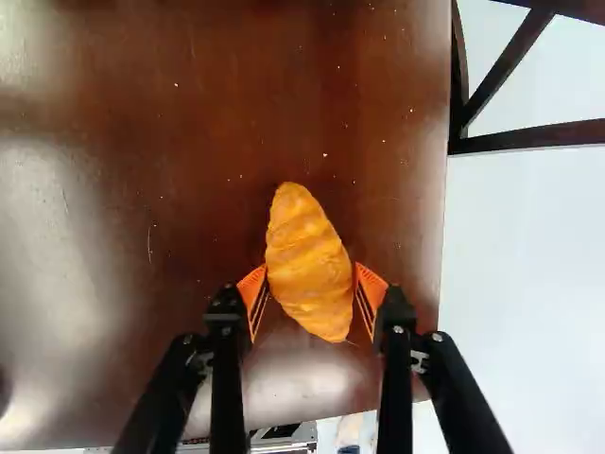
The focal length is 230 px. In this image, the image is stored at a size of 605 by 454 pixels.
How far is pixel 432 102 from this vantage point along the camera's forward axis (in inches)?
7.15

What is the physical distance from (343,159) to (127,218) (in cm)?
18.1

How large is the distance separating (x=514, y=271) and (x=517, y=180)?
0.438m

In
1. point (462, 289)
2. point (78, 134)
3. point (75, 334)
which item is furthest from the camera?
point (462, 289)

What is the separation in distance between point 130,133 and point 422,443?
1985 mm

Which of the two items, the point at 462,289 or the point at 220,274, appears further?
the point at 462,289

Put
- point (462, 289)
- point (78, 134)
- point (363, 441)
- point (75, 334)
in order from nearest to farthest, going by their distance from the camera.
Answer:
point (78, 134), point (75, 334), point (462, 289), point (363, 441)

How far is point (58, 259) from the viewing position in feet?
0.595

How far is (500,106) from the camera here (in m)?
0.836

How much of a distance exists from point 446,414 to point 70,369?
0.314 m

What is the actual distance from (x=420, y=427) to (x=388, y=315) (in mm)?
1736

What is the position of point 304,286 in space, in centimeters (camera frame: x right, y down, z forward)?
(-0.5, 3.7, 16.6)

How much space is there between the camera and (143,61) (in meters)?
0.154

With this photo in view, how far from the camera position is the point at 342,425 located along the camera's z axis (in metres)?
1.256

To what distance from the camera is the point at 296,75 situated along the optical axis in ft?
0.551

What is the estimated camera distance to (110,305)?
0.194 m

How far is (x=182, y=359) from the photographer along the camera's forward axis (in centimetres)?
10.8

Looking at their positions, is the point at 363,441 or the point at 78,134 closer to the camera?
the point at 78,134

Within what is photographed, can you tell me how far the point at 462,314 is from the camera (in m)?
1.114

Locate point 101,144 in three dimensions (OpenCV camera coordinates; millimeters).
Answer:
(-156, -69, 164)

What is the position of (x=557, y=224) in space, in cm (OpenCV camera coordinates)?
(115.5, -5.5, 103.3)

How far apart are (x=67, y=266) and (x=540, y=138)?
53.7cm

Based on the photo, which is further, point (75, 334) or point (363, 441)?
point (363, 441)
